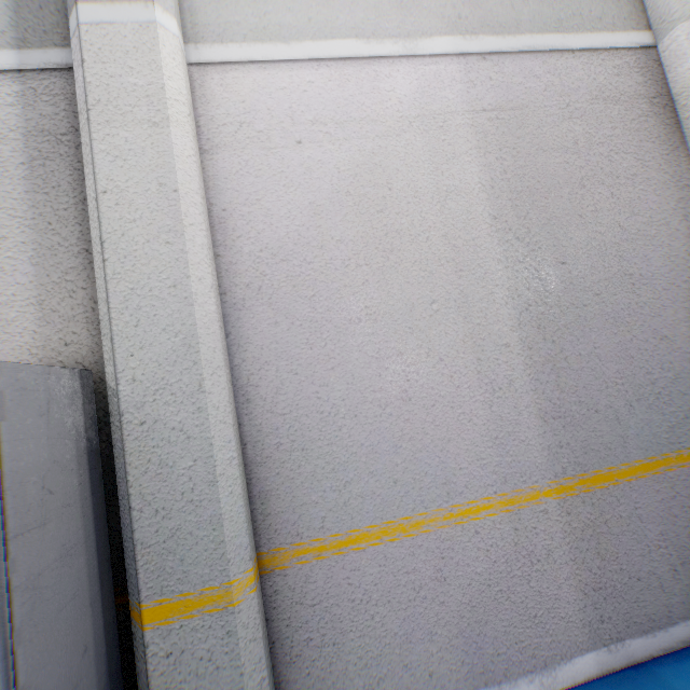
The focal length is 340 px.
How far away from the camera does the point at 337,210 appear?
214 cm

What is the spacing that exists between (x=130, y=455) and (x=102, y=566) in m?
0.56

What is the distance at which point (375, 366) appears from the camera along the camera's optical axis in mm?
2043

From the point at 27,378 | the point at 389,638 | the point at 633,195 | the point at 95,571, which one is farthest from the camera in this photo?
the point at 633,195

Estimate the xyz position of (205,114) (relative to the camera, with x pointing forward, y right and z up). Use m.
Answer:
(2.11, -0.85, 1.40)

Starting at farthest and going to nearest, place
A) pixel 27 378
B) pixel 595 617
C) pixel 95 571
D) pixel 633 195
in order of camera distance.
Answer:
1. pixel 633 195
2. pixel 595 617
3. pixel 95 571
4. pixel 27 378

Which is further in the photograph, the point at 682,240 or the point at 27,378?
the point at 682,240

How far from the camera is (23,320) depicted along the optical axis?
1829 millimetres

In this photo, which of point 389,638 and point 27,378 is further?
point 389,638

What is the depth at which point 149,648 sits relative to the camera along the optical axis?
1.51 meters

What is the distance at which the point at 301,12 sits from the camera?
7.48 feet

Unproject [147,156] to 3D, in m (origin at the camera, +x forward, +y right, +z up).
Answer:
(1.79, -1.03, 0.98)

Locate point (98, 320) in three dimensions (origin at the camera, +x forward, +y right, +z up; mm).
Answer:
(1878, -1341, 132)

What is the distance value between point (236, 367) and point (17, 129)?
1826mm

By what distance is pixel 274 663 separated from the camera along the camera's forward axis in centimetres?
178

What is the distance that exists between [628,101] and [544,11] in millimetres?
906

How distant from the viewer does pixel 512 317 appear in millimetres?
2197

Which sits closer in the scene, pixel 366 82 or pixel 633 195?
pixel 366 82

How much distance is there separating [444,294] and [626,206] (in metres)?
1.53

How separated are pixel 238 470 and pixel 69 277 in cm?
140

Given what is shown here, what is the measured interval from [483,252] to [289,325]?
4.36 ft

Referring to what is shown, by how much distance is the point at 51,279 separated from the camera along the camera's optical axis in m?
1.87

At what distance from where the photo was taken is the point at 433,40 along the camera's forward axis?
2.39 m
